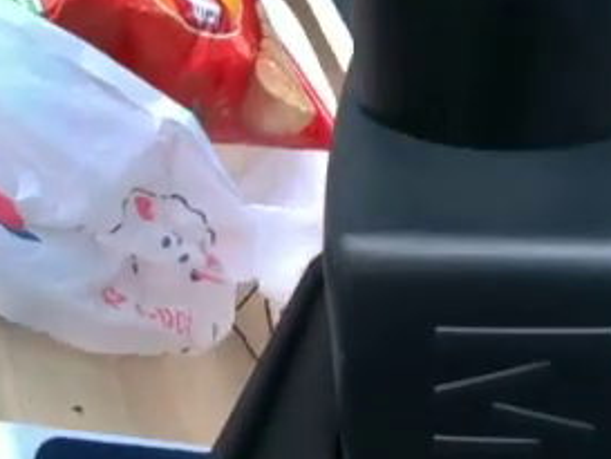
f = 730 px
Query: what is distance of the shopping bag at column 1, row 227 to the camera
I need it in meters. Use a full sentence.
Result: The shopping bag at column 1, row 227 sits 0.270 m from the camera.
Query: If I'm looking through this camera, how far away is point column 274, row 79 (meters)? Use a full sentence.
Result: The range from the camera to point column 274, row 79 is 0.378 m.
Query: How far is point column 462, row 278 from where the picture was taken (meters)? Use a full sentence.
Result: From the viewpoint of this photo, point column 462, row 278 is 0.060 m away.
Query: Is point column 104, row 296 nearer to the camera than point column 34, row 72, or the other way round? Use a full sentence.
Result: In the comparison between point column 34, row 72 and point column 104, row 296, the closer to the camera is point column 34, row 72.
